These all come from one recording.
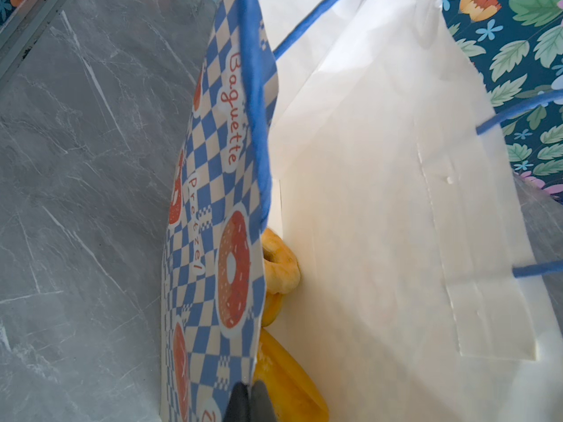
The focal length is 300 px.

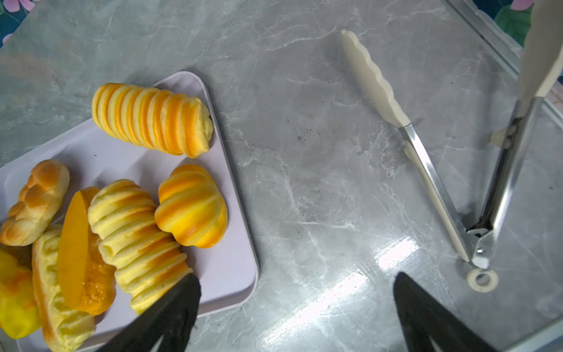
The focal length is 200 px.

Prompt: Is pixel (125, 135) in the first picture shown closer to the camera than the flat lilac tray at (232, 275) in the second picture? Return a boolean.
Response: false

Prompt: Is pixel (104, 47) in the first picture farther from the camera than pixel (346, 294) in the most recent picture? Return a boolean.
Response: true

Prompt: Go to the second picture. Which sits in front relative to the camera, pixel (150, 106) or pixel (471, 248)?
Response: pixel (471, 248)

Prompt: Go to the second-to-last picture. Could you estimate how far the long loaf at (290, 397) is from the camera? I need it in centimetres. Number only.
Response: 24.7

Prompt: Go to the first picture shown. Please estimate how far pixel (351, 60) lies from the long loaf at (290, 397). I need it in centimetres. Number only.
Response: 26.1

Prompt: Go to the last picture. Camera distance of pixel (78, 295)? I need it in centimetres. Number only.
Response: 20.1

